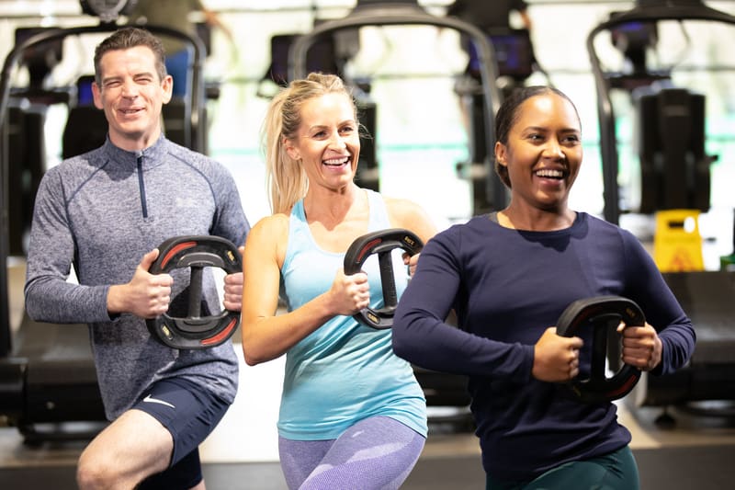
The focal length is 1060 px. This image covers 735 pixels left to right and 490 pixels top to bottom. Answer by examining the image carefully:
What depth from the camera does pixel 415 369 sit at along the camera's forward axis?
4.25 m

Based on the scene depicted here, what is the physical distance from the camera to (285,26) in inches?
439

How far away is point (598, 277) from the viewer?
1.96m

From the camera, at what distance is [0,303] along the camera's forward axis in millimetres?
4324

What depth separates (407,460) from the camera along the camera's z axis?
7.33 feet

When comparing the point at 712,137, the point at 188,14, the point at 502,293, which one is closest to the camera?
the point at 502,293

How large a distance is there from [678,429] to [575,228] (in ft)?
8.73

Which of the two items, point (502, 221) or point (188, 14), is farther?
point (188, 14)

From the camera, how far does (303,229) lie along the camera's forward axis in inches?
94.6

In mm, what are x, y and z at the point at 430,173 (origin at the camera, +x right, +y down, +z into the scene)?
(607, -691, 10195)

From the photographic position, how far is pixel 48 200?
263 cm

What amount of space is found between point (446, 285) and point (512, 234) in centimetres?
17

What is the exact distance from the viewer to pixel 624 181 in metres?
8.55

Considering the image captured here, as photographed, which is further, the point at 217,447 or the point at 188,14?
the point at 188,14

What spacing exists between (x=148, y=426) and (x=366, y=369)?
1.80ft

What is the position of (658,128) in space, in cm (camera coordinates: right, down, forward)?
(184, -74, 671)

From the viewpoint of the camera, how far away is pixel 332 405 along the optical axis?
2281 mm

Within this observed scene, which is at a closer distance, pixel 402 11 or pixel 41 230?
pixel 41 230

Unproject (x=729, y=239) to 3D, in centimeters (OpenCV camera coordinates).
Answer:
(256, -4, 748)

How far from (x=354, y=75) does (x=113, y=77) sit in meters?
5.06

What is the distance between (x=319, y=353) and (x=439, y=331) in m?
0.51

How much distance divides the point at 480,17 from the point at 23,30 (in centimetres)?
298

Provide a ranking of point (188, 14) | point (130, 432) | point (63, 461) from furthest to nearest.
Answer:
point (188, 14)
point (63, 461)
point (130, 432)
